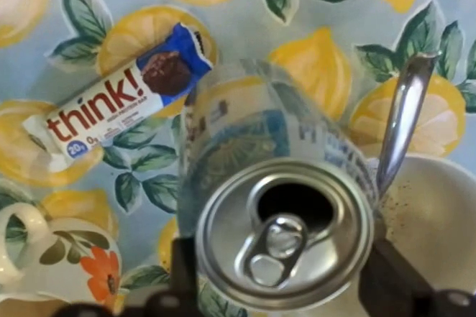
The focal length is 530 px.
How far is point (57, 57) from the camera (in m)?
0.360
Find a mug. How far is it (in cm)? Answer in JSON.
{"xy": [63, 273], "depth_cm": 35.0}
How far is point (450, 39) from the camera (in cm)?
34.5
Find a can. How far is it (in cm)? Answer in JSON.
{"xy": [277, 183], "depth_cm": 15.2}
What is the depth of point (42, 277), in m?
0.342
